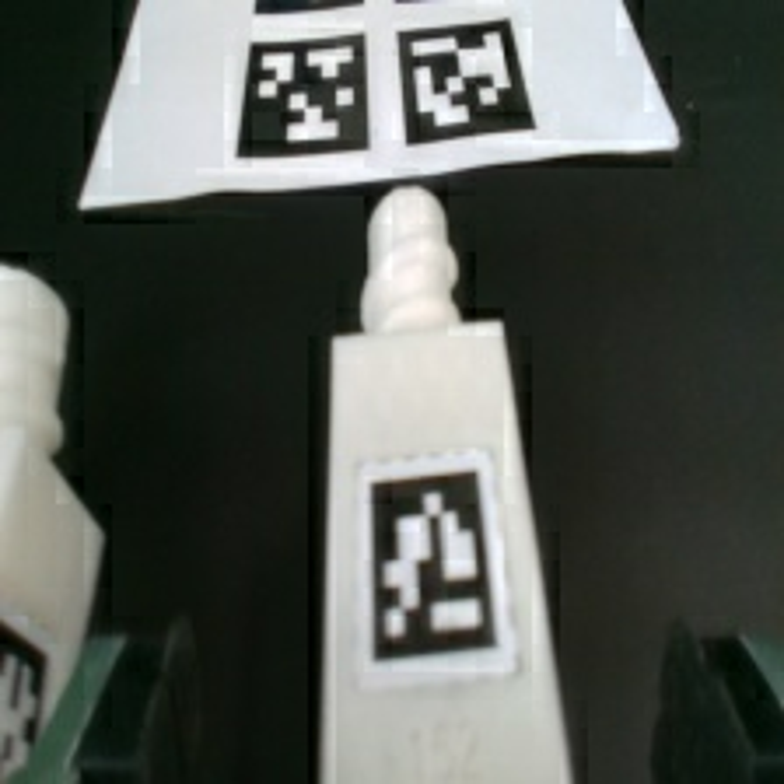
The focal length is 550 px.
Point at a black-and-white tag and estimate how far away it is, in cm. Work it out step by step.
Pixel: (435, 607)
Edges: (362, 575), (501, 561)
Size in pixels = √((501 − 362)² + (575 − 561)²) = 140 px
Physical size ≈ 2.3 cm
Depth = focal length × physical size / size in pixels = 550 × 2.3 / 140 = 9.0 cm
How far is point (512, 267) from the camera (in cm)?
17.3
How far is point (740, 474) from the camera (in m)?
0.140
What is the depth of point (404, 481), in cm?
9.9
